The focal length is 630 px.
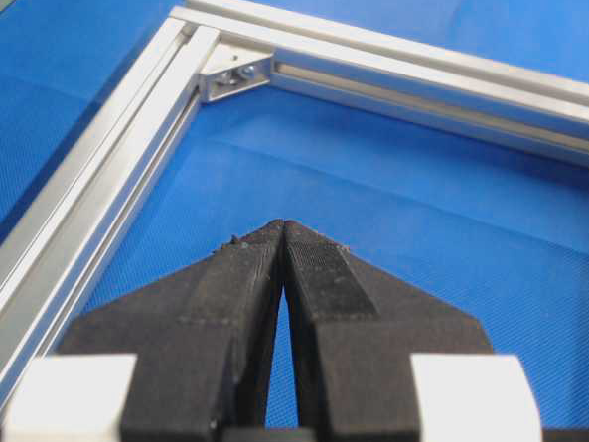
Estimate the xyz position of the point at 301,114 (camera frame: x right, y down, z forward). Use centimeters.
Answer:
(0.4, -5.4, 32.1)

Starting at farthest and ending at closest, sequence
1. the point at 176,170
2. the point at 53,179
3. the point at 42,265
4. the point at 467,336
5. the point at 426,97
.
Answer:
1. the point at 426,97
2. the point at 176,170
3. the point at 53,179
4. the point at 42,265
5. the point at 467,336

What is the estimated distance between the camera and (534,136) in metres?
0.313

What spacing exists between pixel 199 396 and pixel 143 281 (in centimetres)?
19.5

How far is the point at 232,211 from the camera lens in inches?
10.98

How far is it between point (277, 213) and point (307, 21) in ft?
0.352

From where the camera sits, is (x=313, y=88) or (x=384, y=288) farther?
(x=313, y=88)

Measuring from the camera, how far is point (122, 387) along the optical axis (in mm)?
66

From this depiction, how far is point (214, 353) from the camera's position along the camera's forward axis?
7.1cm

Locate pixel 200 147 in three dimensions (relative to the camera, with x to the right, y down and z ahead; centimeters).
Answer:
(-4.5, -3.5, 30.1)

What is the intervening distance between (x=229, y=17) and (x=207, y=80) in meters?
0.045

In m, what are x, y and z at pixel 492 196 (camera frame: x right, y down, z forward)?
(0.093, -0.012, 0.299)

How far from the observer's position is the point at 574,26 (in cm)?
39.3

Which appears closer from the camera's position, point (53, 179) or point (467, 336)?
point (467, 336)

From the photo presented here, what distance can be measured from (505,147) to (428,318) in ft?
0.863

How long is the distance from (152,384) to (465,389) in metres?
0.033

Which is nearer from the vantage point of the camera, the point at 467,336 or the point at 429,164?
the point at 467,336

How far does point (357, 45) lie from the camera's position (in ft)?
1.040

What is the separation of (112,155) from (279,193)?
0.248 feet

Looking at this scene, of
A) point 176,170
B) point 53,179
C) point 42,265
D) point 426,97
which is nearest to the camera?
point 42,265

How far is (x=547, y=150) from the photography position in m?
0.314

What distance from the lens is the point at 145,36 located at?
13.73 inches

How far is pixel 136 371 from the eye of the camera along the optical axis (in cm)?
6.8
